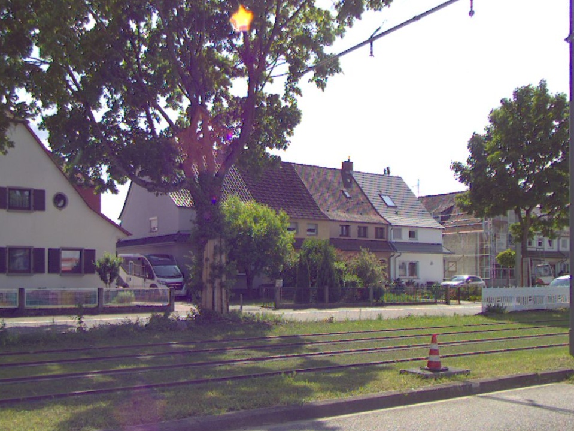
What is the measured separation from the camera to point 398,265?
166 feet

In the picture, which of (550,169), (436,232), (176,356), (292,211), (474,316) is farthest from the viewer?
(436,232)

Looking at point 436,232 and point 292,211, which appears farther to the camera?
point 436,232

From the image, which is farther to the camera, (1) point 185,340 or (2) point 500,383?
(1) point 185,340

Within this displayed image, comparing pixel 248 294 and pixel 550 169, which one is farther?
pixel 248 294

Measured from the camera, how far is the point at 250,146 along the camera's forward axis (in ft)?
63.5

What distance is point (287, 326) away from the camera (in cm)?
1620

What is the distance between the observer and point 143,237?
3959cm

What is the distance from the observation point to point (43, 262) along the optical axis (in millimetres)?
27415

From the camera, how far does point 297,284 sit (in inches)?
1190

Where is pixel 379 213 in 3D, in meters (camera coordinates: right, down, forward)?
(7.36, -0.07, 49.80)

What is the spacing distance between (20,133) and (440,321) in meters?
20.5

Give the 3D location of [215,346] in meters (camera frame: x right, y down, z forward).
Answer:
(-1.48, 2.59, 11.94)

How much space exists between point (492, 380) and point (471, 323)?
10140 millimetres

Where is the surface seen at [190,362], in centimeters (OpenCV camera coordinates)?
(-163, 237, 964)

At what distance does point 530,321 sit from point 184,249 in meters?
22.3

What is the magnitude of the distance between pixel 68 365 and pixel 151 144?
8070mm

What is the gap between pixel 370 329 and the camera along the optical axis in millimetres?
16308

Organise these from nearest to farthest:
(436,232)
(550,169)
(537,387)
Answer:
(537,387), (550,169), (436,232)

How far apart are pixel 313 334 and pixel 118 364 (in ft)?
21.9

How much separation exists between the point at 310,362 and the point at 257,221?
81.9 feet

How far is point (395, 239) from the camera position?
49.6m

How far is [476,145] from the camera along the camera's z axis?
28676 millimetres
